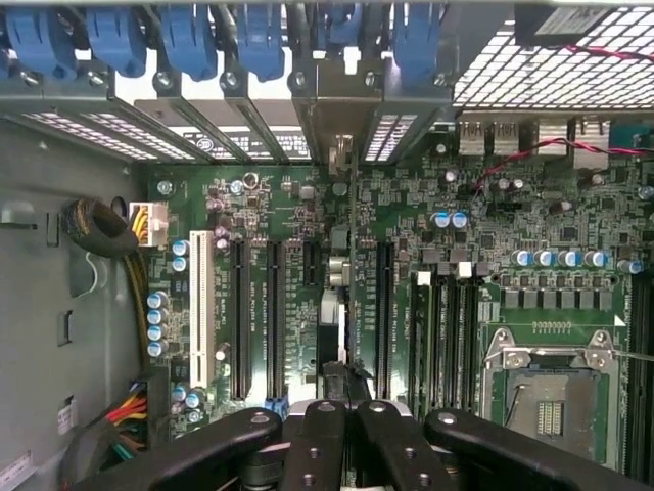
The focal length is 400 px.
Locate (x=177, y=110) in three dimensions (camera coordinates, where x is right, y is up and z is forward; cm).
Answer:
(-5.0, 4.7, 13.5)

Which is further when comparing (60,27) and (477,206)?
(477,206)

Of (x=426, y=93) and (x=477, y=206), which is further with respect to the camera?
(x=477, y=206)

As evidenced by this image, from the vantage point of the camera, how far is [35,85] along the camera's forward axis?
0.120 metres

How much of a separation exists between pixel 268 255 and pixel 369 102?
12.5cm

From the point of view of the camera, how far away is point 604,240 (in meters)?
0.224

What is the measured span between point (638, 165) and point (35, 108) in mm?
285

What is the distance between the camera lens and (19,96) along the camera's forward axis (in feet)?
0.396

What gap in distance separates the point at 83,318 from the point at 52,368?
0.026 m

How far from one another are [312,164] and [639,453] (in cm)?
24.7

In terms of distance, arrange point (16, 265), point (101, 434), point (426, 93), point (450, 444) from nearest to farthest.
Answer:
point (450, 444), point (426, 93), point (16, 265), point (101, 434)

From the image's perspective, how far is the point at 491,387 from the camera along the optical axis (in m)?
0.227

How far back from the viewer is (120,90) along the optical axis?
0.401ft

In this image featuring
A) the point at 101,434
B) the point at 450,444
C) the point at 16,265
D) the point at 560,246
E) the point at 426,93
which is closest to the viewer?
the point at 450,444

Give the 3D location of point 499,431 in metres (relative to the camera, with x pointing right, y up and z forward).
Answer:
(0.041, -0.043, 0.095)

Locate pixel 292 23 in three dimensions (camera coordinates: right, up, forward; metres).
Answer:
(-0.009, 0.062, 0.109)

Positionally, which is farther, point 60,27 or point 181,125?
point 181,125

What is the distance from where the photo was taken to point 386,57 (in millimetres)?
115

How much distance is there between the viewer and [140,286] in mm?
226

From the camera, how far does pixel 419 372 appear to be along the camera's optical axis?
22.8cm

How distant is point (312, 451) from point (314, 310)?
0.476 feet

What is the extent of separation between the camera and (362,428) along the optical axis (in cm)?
10.2

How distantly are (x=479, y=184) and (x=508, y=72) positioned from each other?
0.072 m
